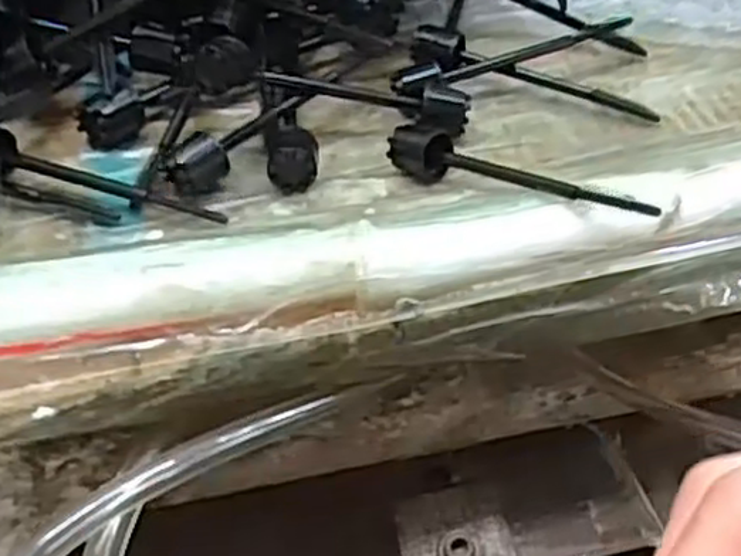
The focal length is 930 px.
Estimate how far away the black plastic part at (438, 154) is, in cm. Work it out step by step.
Endpoints: (395, 128), (659, 216)
Physical size ≈ 7.9 cm
Size in the image = √((659 − 395)² + (216 − 128)²) = 278 px
Depth = focal length × physical size ÷ size in the image = 930 × 7.9 ÷ 278 = 26.4 cm
